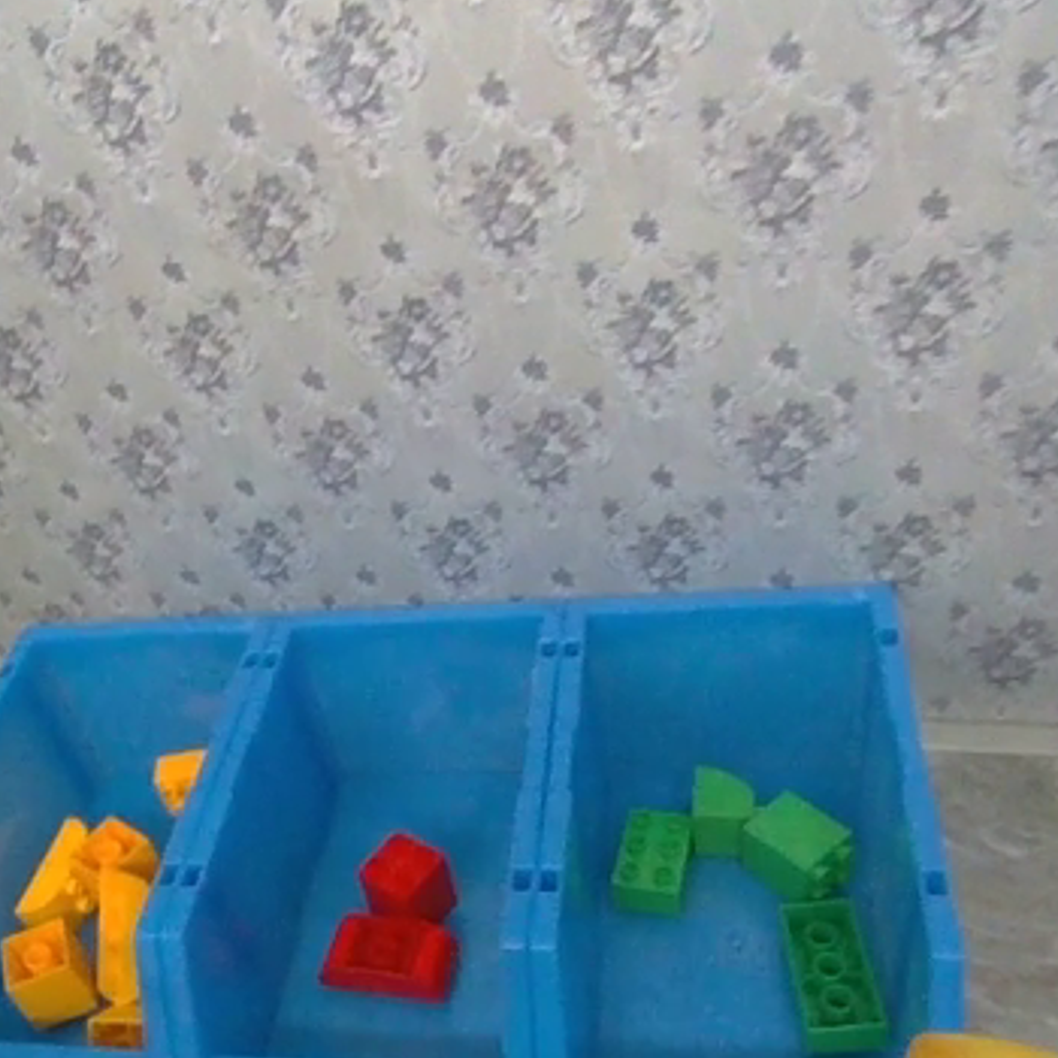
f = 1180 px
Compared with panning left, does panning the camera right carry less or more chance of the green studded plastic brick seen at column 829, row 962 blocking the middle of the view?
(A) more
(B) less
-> A
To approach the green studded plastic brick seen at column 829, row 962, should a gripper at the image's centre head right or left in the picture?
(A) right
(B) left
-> A
